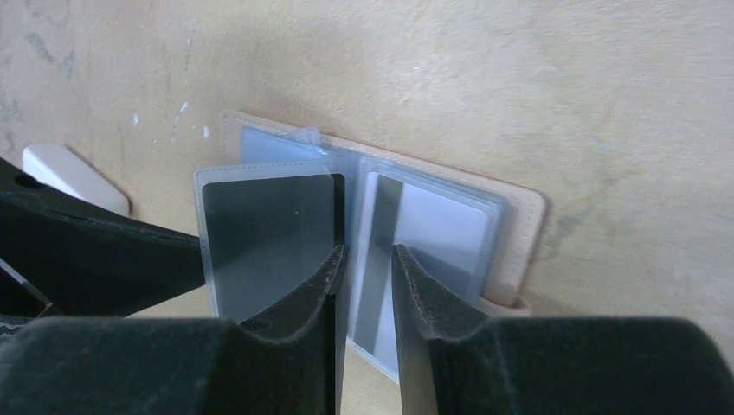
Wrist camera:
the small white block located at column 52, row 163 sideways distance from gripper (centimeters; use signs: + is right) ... -23.7
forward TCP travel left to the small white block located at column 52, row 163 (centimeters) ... 12.0
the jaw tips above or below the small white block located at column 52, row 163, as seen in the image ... below
